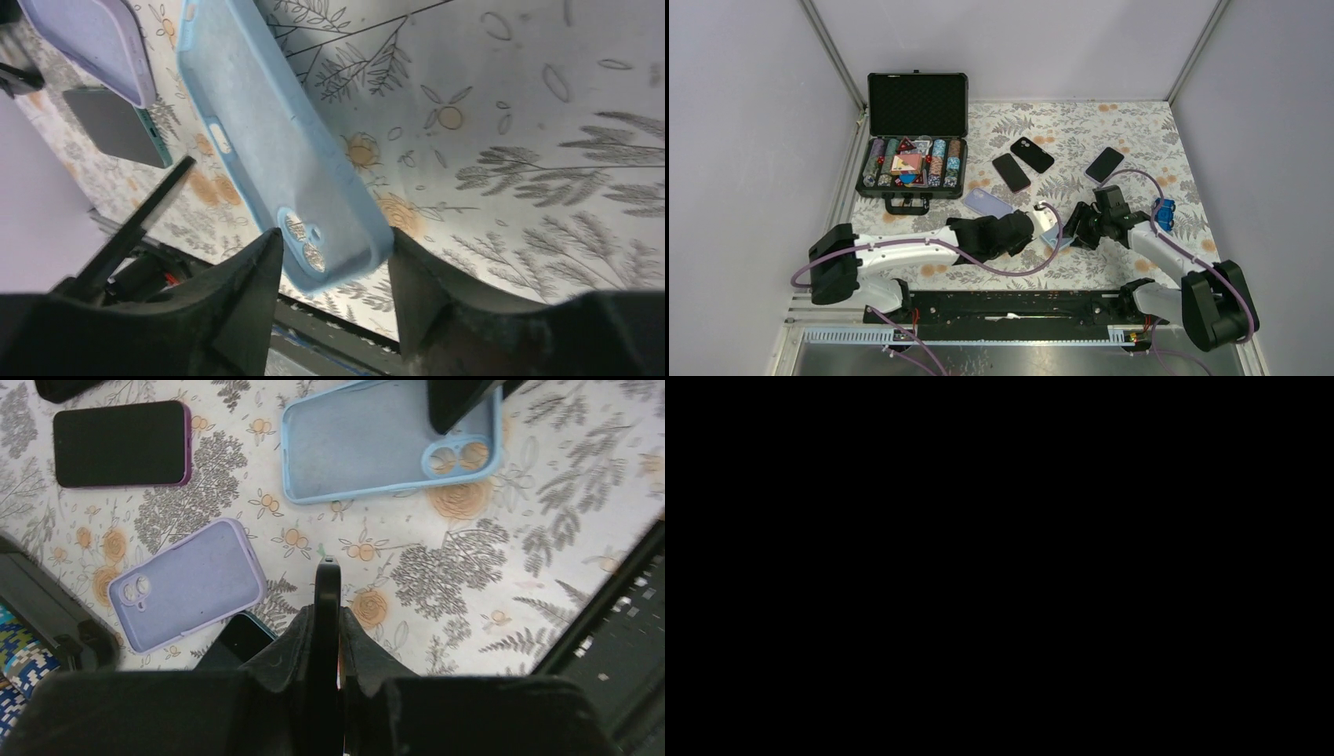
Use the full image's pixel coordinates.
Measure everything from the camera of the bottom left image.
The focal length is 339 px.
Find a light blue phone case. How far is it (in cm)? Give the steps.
Position in the image: (384, 443)
Edge pixels: (281, 449), (501, 419)
Size in the image = sqrt((501 - 281)^2 + (449 - 419)^2) = 222 px
Actual size ≈ 15.7 cm
Depth = focal length * actual size / size in the image = 339 * 15.7 / 222 = 24.0 cm
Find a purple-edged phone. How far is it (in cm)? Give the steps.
Position in the image: (121, 443)
Edge pixels: (121, 405), (123, 486)
Size in the image = sqrt((123 - 121)^2 + (486 - 405)^2) = 81 px
Actual size ≈ 7.1 cm
Depth = focal length * actual size / size in the image = 339 * 7.1 / 81 = 29.7 cm
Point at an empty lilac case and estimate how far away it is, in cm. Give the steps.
Position in the image: (188, 584)
Edge pixels: (169, 548), (205, 627)
Size in the image = sqrt((205 - 169)^2 + (627 - 548)^2) = 87 px
Actual size ≈ 7.7 cm
Depth = focal length * actual size / size in the image = 339 * 7.7 / 87 = 30.0 cm
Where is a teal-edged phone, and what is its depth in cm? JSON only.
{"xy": [239, 642], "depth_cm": 28.0}
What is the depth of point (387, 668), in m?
0.081
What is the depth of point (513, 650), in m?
0.230
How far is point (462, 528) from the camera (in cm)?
23.4
